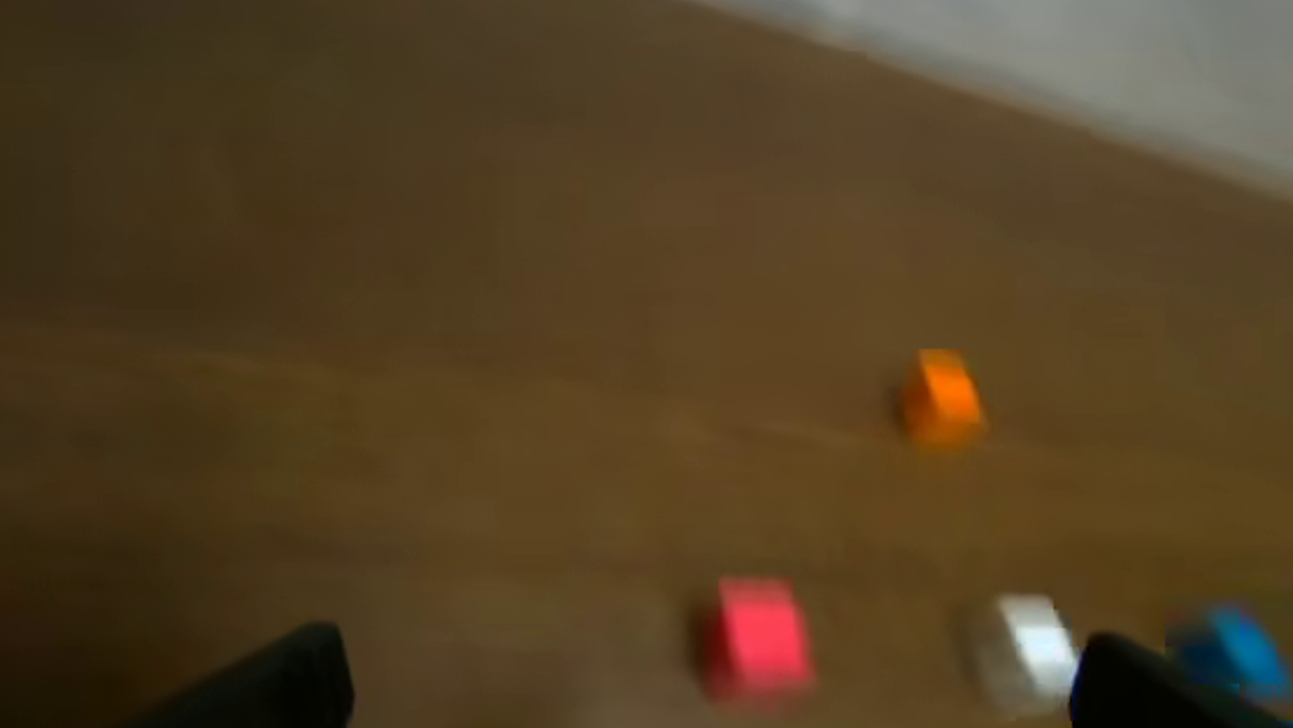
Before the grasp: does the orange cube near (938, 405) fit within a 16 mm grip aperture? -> No.
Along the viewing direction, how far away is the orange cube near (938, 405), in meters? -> Approx. 0.345 m.
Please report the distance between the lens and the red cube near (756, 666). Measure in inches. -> Approx. 9.8 in.
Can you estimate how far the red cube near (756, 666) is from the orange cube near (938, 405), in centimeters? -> Approx. 15.7 cm.
